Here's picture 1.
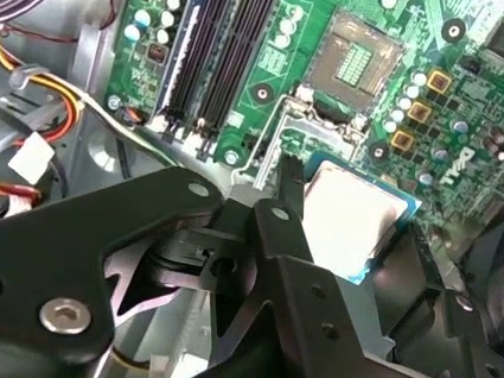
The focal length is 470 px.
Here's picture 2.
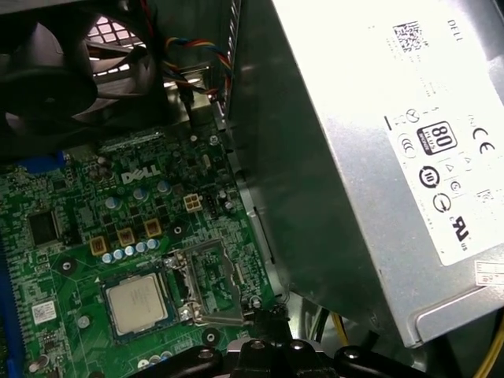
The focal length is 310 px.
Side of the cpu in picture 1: right.
